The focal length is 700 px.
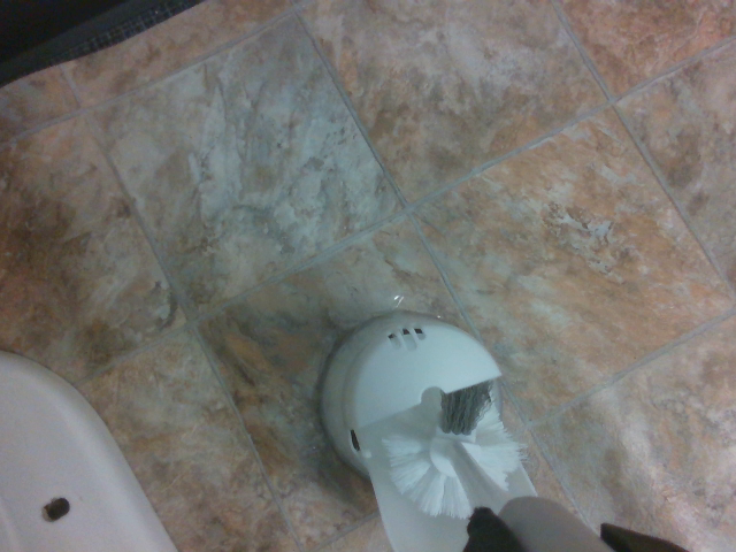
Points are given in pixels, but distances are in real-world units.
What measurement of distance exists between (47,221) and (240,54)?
0.212 meters

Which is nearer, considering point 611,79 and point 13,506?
point 13,506

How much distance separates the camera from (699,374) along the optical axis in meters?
0.561

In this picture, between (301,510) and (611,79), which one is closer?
(301,510)

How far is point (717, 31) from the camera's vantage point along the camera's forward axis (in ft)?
2.009

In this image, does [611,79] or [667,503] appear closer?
[667,503]

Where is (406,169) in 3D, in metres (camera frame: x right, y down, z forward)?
(0.031, -0.083, 0.587)

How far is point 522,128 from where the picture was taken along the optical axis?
59.4 centimetres

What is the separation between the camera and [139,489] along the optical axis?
54.3cm

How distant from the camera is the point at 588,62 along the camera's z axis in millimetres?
606

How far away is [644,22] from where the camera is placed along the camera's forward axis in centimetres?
61.2

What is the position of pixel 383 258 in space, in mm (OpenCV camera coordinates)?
(11, -8, 576)

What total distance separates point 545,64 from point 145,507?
0.486 metres

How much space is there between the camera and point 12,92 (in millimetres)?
587

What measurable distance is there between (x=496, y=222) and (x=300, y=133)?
18.1 centimetres

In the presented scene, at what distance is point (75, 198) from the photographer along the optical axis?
0.578m

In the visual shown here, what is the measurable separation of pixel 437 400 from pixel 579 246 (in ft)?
0.849

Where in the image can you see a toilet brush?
(451, 464)
